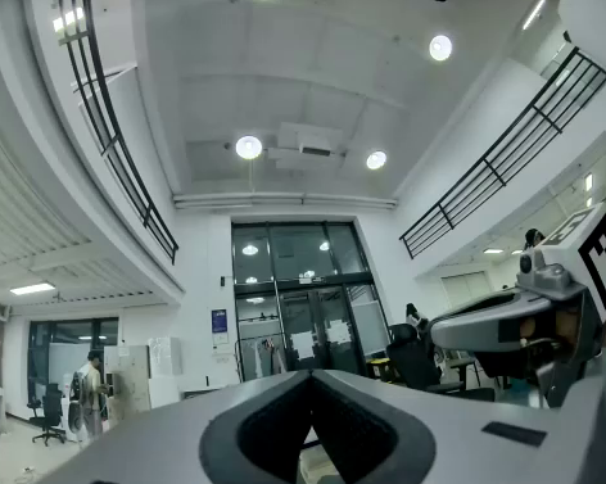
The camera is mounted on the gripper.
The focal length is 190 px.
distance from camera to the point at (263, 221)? About 4812 millimetres from the camera.
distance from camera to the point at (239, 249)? About 4294 millimetres from the camera.
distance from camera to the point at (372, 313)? About 4008 millimetres from the camera.
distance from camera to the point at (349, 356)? About 3365 millimetres from the camera.
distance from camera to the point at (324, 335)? About 3507 millimetres from the camera.
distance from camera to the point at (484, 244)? About 3228 millimetres from the camera.
